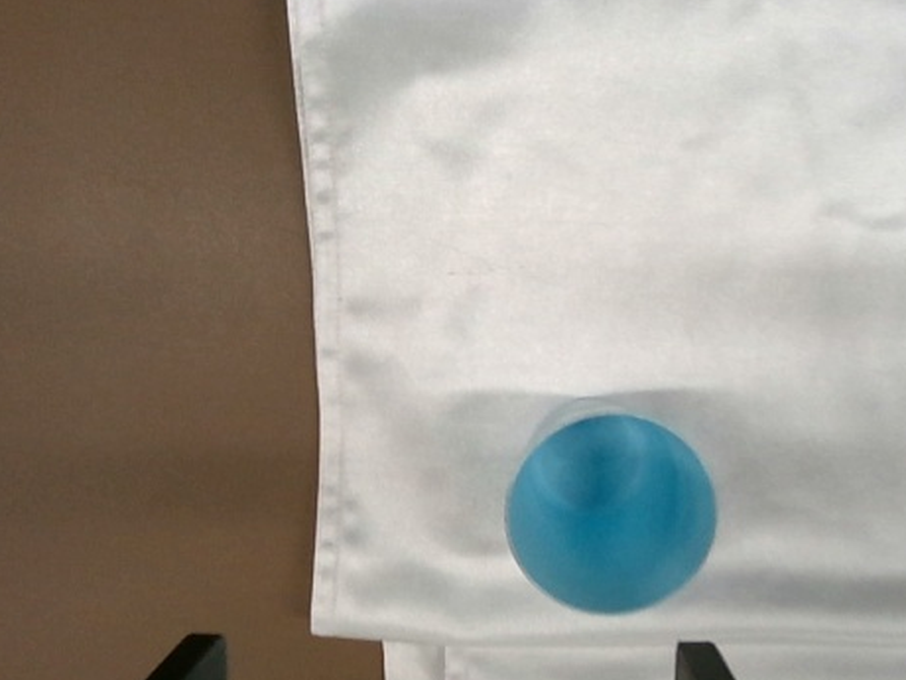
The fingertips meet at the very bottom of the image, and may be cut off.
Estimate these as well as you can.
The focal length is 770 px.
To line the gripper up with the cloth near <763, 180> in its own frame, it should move 12 centimetres right and 14 centimetres up.
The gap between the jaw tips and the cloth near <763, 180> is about 26 centimetres.
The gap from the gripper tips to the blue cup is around 19 centimetres.
